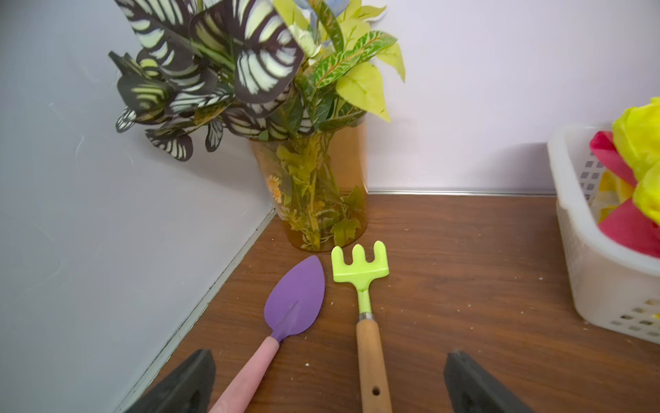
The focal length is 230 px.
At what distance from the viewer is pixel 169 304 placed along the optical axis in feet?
1.04

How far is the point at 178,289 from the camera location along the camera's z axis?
329 mm

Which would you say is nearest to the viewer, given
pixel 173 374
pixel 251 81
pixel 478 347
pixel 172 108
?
pixel 173 374

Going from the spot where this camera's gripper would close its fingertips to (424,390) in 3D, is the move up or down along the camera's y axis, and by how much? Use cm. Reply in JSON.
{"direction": "down", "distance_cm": 8.9}

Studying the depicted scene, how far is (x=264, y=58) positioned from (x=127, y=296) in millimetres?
296

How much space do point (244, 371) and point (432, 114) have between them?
1.401ft

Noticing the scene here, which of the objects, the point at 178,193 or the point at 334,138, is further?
the point at 178,193

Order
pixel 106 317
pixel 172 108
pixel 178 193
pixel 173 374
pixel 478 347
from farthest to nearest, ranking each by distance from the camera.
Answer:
pixel 178 193
pixel 106 317
pixel 478 347
pixel 172 108
pixel 173 374

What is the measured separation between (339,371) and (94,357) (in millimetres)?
262

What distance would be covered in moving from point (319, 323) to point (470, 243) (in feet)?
0.76

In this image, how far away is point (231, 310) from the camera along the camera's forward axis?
304 mm

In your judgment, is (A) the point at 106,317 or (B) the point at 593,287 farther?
(A) the point at 106,317

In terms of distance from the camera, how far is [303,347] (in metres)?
0.25

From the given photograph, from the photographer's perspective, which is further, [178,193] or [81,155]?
[178,193]

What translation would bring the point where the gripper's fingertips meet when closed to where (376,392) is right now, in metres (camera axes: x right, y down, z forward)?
(0.039, 0.083, 0.098)

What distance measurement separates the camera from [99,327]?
250mm

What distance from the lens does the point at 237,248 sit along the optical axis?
425mm

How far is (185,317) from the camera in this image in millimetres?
337

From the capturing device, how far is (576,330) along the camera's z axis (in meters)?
0.22

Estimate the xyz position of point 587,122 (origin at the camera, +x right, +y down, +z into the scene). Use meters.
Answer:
(0.371, -0.134, 0.333)

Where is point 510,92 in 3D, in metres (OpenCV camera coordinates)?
(0.266, -0.177, 0.341)

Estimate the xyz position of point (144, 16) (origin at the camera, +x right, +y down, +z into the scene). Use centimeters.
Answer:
(-12.7, -13.1, 15.9)

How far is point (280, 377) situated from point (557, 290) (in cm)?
31.0

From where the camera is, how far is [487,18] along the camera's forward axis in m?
0.31

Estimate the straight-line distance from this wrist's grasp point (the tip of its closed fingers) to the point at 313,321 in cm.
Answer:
18.2

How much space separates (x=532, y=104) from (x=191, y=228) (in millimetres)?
534

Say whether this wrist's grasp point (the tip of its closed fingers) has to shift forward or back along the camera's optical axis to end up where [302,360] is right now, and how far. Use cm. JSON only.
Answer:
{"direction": "forward", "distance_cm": 14.4}
